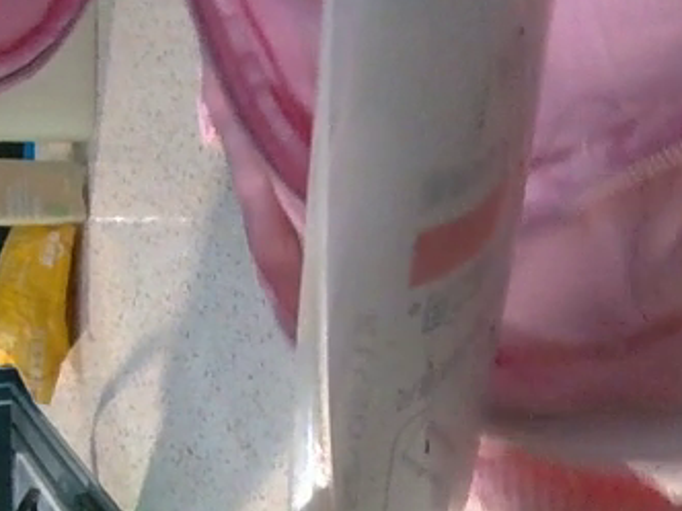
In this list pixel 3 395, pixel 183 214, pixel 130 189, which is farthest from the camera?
pixel 3 395

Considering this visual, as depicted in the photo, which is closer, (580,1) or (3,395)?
(580,1)

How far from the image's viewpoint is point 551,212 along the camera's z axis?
0.236 m

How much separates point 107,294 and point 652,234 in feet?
1.331

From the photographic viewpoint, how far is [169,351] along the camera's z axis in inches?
18.27

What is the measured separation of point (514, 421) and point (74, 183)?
403 mm

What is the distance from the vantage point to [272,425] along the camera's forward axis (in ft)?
1.224

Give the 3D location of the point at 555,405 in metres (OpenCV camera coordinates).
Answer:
(0.063, 0.044, 0.238)

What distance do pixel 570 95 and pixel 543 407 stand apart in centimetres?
9.1

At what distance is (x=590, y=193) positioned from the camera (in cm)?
22.7

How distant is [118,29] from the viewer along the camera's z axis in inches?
19.90

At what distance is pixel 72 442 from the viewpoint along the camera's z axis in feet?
2.028

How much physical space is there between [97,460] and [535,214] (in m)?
0.442

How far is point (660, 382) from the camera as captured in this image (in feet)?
0.703

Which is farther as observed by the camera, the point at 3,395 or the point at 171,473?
the point at 3,395

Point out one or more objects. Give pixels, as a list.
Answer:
- long clear labelled packet [432, 167]

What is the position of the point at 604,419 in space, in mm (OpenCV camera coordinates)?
(74, 46, 226)

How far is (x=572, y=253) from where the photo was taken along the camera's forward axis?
9.20 inches
